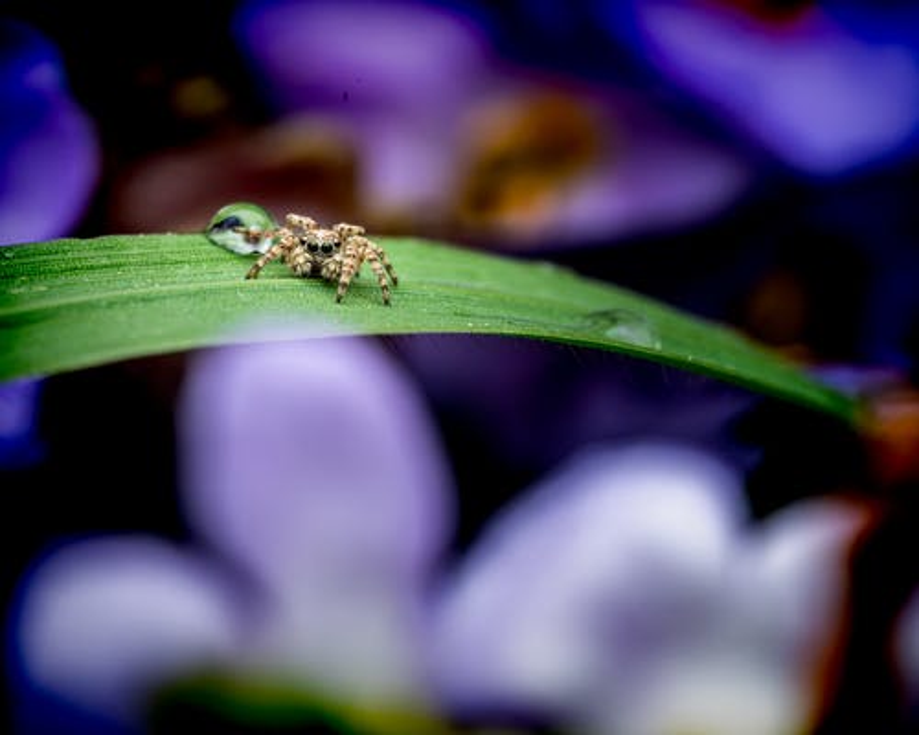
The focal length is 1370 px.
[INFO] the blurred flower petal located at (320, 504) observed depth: 8.1cm
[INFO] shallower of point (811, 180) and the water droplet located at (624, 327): the water droplet located at (624, 327)
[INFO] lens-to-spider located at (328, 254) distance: 6.9cm
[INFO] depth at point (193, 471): 7.9cm
